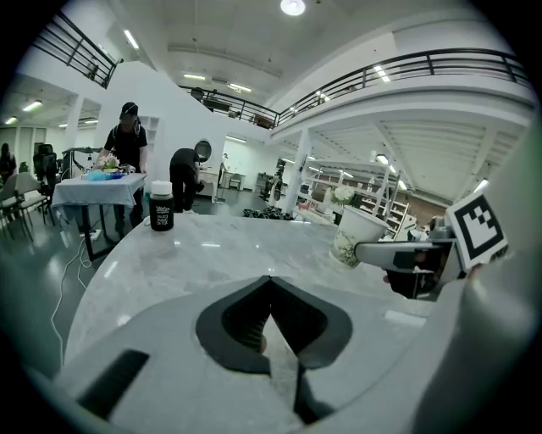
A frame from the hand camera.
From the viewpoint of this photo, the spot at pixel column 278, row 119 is 15 feet away.
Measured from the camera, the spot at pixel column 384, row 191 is 4 feet away.
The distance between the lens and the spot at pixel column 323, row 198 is 8 feet.
